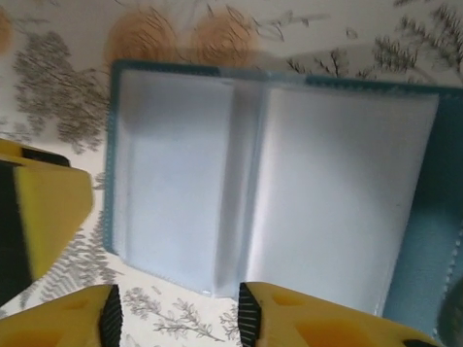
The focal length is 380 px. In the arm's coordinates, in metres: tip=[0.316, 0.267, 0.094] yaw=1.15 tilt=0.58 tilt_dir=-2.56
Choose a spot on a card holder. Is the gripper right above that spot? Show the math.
Card holder: at (329, 189)
Where the gripper would land: (262, 221)
Offset right in the picture ≈ 0.026 m
Offset up in the picture ≈ 0.016 m
Picture right, in the arm's axes = (cos(yaw), sin(yaw)) = (cos(1.15), sin(1.15)) = (0.408, 0.913)
Picture up, in the arm's axes = (-sin(yaw), cos(yaw)) = (-0.913, 0.408)
Move = offset right * picture right + offset up * picture up = 0.026 * (0.408, 0.913) + 0.016 * (-0.913, 0.408) = (-0.004, 0.030) m
New position = tip + move = (0.316, 0.267) + (-0.004, 0.030) = (0.312, 0.297) m
Length of the move = sqrt((-0.004)^2 + 0.030^2) = 0.030 m
Lined up (within 0.02 m)? 0.030 >= 0.02, so no
